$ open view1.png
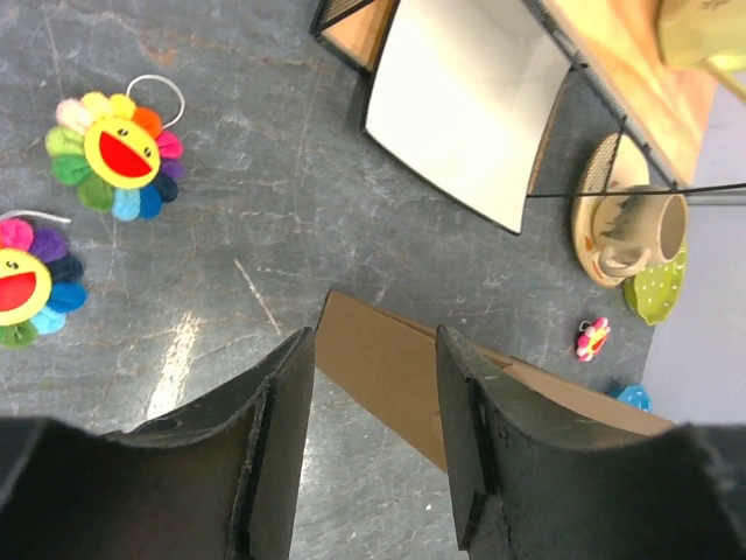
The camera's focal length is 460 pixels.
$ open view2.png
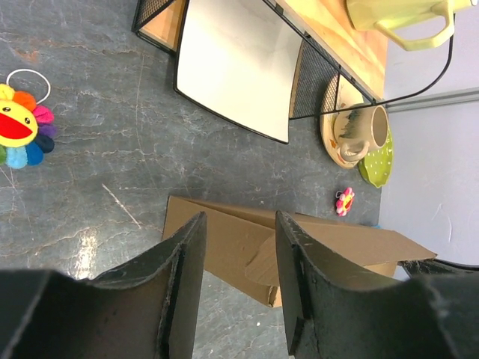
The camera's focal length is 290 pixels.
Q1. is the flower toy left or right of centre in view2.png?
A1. right

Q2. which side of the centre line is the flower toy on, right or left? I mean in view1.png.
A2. right

